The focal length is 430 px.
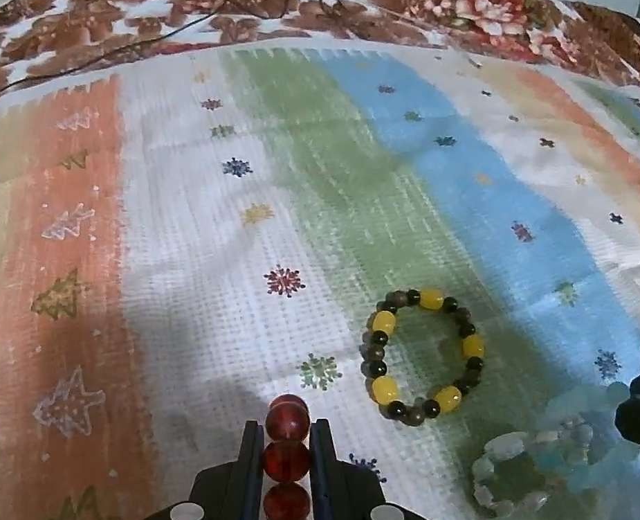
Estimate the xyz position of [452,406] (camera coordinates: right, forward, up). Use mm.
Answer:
(69, 199, -71)

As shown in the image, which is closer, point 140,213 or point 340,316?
point 340,316

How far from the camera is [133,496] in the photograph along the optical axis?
0.504ft

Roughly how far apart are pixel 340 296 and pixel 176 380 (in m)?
0.10

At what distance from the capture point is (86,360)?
0.644ft

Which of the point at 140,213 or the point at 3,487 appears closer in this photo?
the point at 3,487

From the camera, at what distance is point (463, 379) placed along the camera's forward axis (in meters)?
0.21

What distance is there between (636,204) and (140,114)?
0.53 metres

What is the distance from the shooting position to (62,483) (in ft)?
0.49

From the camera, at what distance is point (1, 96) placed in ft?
1.31

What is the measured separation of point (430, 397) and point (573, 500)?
10.4cm

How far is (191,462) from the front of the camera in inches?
6.70

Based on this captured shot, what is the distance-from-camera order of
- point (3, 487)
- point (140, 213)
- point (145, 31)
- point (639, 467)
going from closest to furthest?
point (3, 487)
point (639, 467)
point (140, 213)
point (145, 31)

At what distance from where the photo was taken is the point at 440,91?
46.5 centimetres

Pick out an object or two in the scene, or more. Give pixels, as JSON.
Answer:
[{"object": "red bead bracelet", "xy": [287, 460]}, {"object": "pale pastel bracelet", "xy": [514, 481]}, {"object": "blurred blue bracelet", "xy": [587, 464]}]

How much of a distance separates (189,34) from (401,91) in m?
0.30

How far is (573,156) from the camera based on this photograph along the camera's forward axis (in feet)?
1.37

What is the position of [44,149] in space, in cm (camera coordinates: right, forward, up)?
(-24.5, 32.1, 11.2)
